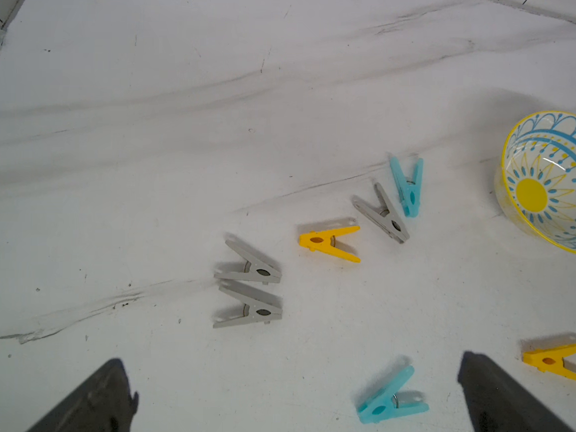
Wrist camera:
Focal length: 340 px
(1) If a marble started at the bowl located at 566,180 and rolled straight toward the left edge of the photo, would it cross the photo's centre line?
Solution: Yes.
(2) Which side of the teal-blue plastic clothespin located at 382,408 needs a block so the yellow plastic clothespin located at 543,358 can't slide sideways into it, right or left, from the camera's view?
Solution: Right.
(3) Would the teal-blue plastic clothespin located at 382,408 survive a crop that discards everything to the right of the gripper?
Solution: No.
